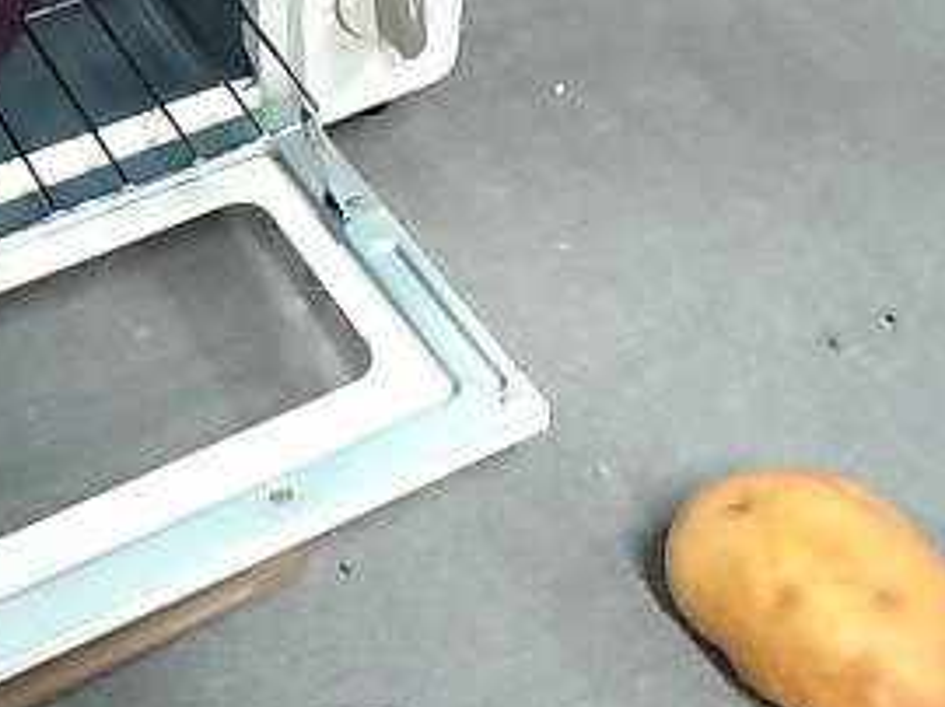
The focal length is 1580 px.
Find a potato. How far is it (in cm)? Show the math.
Location: (799, 568)
Edge pixels: (744, 682), (910, 526)
Size in pixels = √((910 - 744)² + (682 - 526)²) = 228 px
Actual size ≈ 6.3 cm
Distance = focal length · actual size / size in pixels = 1580 · 6.3 / 228 = 43.7 cm
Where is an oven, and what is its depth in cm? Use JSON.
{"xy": [152, 348], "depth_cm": 54.3}
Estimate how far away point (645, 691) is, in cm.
47.3
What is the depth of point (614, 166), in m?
0.596
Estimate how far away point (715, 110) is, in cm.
61.4
